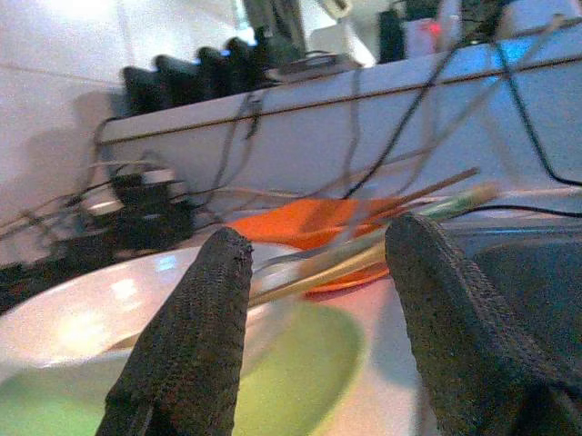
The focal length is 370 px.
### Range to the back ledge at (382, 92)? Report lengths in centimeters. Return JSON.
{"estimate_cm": 51.8}

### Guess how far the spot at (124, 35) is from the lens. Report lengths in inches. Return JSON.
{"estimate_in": 32.8}

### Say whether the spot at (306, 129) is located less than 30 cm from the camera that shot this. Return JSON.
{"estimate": false}

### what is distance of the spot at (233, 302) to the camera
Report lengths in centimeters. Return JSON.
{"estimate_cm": 8.2}

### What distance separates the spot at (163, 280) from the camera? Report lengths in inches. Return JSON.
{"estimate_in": 10.7}

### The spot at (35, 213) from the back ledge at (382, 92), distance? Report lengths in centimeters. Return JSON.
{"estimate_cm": 61.0}

